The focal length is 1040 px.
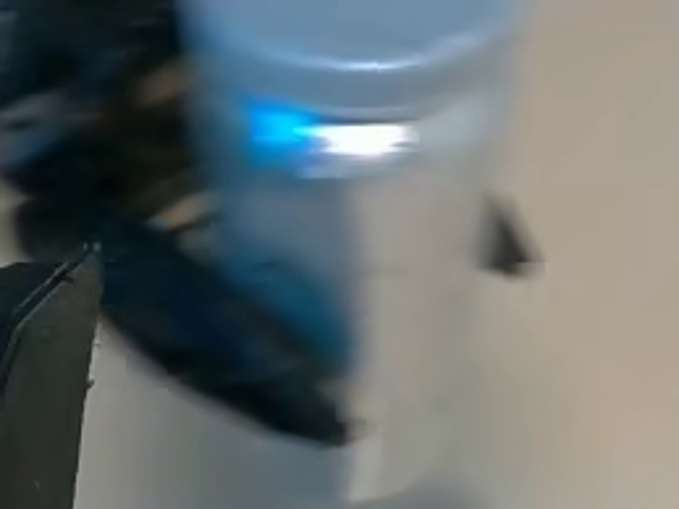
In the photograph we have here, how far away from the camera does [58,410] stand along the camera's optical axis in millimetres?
108

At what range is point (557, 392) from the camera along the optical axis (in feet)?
1.223

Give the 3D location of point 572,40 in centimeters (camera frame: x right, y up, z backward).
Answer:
(11.7, 10.8, -52.2)

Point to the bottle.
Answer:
(347, 142)

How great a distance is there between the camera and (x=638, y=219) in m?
0.432

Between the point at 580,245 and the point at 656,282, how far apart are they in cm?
3.3

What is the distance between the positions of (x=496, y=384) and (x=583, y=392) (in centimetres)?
3.1

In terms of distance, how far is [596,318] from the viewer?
0.395 meters

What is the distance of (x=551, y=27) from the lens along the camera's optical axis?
1.739 ft

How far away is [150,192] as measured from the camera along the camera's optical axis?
218 millimetres

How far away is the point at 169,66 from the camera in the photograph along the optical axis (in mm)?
215

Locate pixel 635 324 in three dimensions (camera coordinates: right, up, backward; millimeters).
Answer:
(111, -26, -394)

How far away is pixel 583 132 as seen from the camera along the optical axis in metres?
0.471
